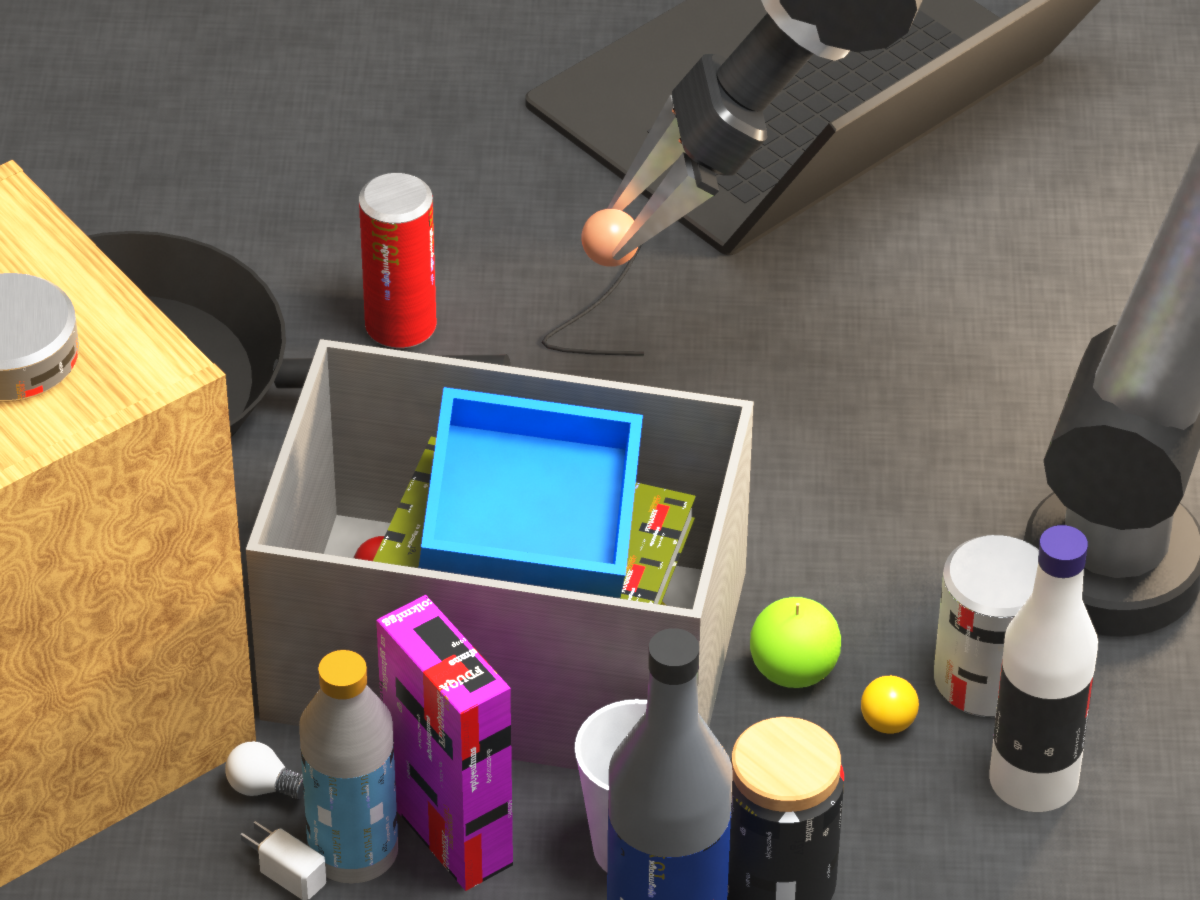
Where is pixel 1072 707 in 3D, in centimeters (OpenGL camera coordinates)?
(30.7, -16.7, -266.0)

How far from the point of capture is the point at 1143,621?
9.277 feet

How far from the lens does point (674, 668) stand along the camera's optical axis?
242.1 centimetres

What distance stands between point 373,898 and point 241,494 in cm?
38.0

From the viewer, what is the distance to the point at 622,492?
8.913 feet

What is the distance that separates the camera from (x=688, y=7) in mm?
3295

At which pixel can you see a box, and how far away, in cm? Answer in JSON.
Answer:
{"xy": [448, 741], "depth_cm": 259.1}

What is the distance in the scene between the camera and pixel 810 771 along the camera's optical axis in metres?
2.586

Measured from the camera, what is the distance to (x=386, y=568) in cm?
265.1

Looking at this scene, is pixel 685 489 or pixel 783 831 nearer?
pixel 783 831

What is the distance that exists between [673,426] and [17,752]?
50.0 cm

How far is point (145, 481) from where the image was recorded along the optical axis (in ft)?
8.297

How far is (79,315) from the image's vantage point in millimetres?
2553

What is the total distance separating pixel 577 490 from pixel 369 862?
28.5 centimetres

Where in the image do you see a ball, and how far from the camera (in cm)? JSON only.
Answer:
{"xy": [889, 704], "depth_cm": 275.1}

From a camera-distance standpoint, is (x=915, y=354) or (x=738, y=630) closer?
(x=738, y=630)

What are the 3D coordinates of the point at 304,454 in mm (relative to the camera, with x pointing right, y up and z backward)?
(-200, -3, -2772)

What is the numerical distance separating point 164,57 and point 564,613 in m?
0.816

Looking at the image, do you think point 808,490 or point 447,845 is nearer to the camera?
point 447,845
